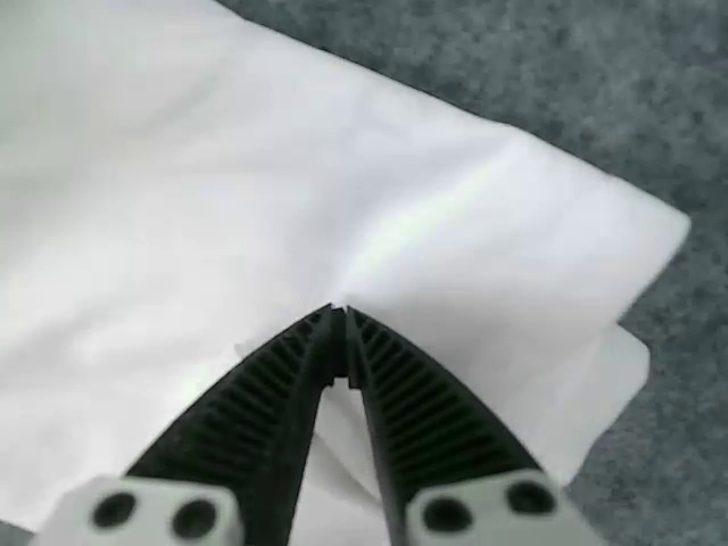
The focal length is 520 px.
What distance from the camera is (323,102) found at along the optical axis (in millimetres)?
124

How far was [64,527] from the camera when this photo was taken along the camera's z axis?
0.235 feet

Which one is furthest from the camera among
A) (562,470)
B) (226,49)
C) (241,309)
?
(562,470)

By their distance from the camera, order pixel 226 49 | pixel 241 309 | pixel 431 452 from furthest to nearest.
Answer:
pixel 241 309 > pixel 226 49 > pixel 431 452

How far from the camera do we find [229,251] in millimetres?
140

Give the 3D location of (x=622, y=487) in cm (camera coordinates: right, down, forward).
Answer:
(9.2, 7.7, 17.8)

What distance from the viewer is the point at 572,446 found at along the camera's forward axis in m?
0.17

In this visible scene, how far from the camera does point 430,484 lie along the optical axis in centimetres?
8.2

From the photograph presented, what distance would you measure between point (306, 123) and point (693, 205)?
106mm

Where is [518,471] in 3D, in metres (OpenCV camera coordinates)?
(0.026, 0.033, 0.082)

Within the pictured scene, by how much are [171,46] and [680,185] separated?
134 millimetres

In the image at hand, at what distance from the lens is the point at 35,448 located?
6.38 inches

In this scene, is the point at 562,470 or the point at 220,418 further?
the point at 562,470

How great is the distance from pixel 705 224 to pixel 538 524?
0.11 m

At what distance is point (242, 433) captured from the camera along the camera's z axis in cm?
9.2

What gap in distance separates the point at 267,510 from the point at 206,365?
0.246 feet

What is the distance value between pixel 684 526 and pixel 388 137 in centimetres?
17.7

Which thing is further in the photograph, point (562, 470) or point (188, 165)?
point (562, 470)

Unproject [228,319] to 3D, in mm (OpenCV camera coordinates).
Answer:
(-36, 15, 147)

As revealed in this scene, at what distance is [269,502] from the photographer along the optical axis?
85mm

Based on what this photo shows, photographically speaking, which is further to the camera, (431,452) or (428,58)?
(428,58)

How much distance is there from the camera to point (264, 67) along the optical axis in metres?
0.12
